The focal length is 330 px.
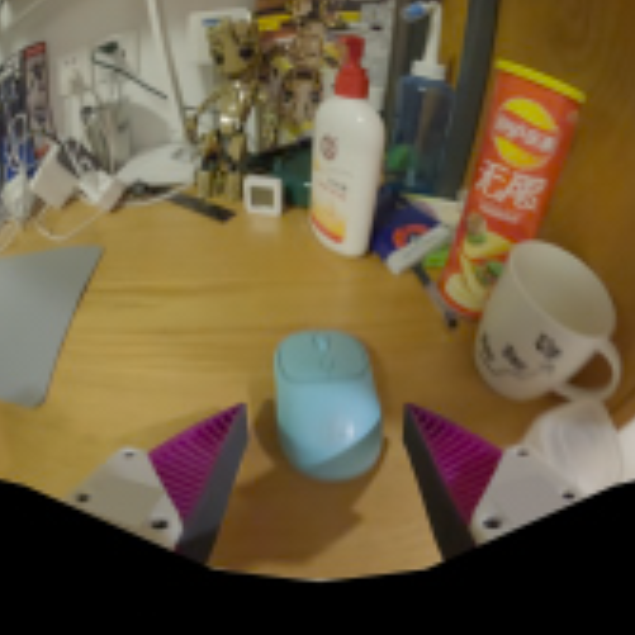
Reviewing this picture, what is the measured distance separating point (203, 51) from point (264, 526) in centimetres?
53.6

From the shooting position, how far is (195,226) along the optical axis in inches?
13.88

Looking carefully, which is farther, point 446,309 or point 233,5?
point 233,5

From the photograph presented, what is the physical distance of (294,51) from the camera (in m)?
0.339

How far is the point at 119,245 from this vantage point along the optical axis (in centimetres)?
32.6

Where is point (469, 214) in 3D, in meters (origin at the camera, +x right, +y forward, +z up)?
(0.116, 0.226, 0.076)

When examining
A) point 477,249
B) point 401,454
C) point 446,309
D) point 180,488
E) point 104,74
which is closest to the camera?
point 180,488

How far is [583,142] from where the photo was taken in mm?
168

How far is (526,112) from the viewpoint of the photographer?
0.144 meters

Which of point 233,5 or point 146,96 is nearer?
point 233,5

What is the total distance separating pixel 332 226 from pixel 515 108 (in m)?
0.196

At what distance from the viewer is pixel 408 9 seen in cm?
21.7

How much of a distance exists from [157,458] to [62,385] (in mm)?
181

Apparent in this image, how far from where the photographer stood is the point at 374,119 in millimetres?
224

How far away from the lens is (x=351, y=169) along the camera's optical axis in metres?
0.250

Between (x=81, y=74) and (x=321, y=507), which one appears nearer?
(x=321, y=507)

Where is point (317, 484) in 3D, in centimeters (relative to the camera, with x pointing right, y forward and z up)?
(0.0, 18.5, -10.3)

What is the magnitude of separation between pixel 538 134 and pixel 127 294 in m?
0.355

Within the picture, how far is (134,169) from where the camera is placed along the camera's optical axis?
41.2 cm

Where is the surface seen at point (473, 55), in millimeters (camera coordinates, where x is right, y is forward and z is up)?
(168, 239, 272)

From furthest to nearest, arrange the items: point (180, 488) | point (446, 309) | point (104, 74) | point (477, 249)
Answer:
1. point (104, 74)
2. point (446, 309)
3. point (477, 249)
4. point (180, 488)

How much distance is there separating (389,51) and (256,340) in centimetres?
42.4

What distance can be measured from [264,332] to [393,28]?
1.490 ft
